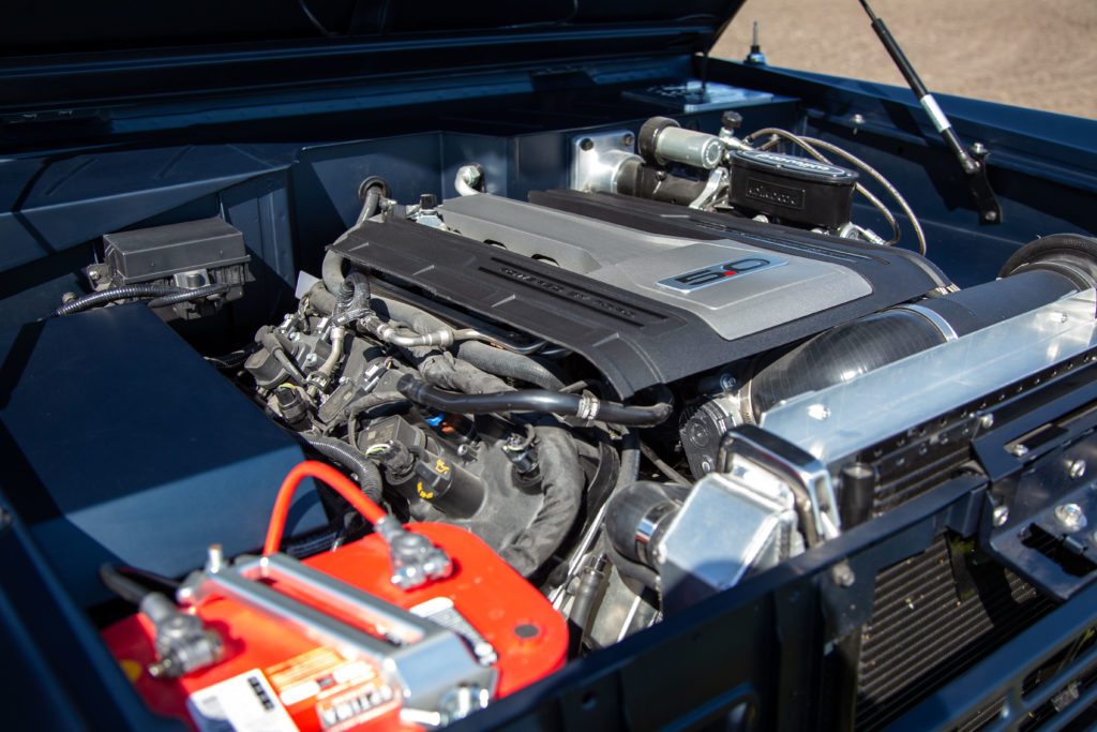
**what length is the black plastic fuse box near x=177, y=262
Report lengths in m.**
0.16

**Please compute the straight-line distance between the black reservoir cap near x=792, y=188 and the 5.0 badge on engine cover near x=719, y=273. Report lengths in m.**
0.31

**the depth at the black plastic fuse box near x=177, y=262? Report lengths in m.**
1.36

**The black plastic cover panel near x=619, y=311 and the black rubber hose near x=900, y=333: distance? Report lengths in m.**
0.24

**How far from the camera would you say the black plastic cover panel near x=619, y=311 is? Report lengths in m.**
1.15

